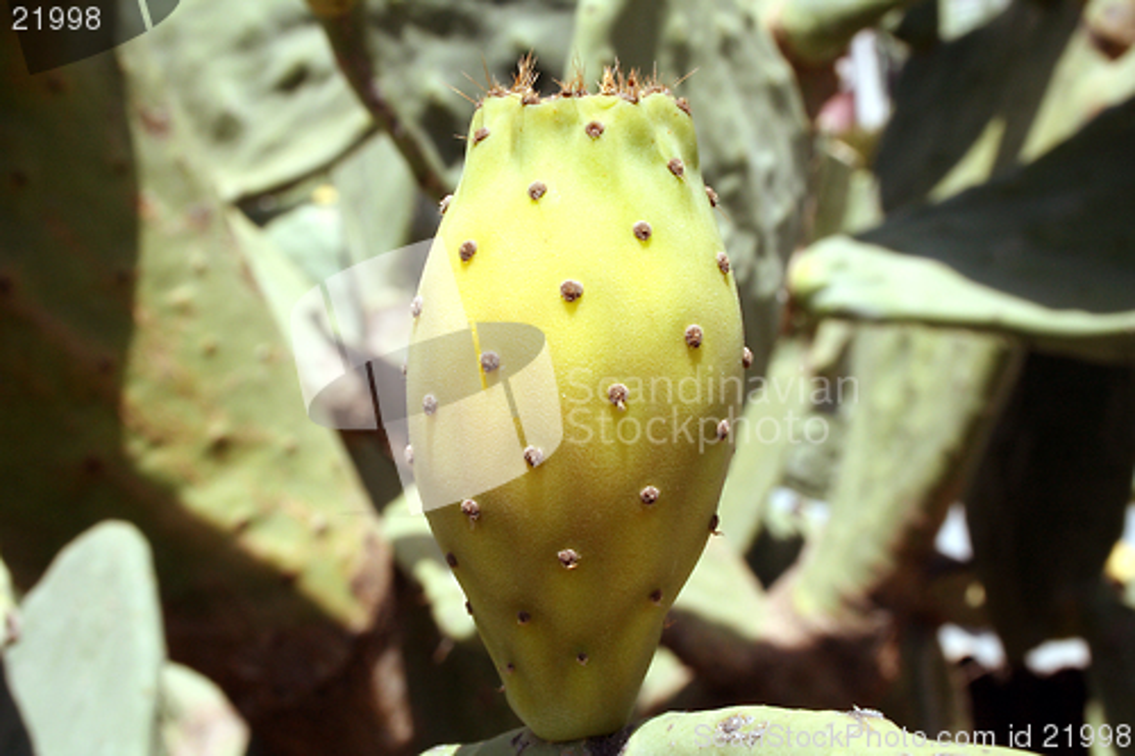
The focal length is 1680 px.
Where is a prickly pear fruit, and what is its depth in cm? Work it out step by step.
Position in the image: (611, 391)
Edge pixels: (566, 736), (579, 78)
Apparent size = sqrt((579 - 566)**2 + (736 - 78)**2) = 658 px
Physical size ~ 8.3 cm
Depth = focal length * physical size / apparent size = 1680 * 8.3 / 658 = 21.2 cm
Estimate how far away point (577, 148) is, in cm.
21.1
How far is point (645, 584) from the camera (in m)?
0.220
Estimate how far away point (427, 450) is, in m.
0.216
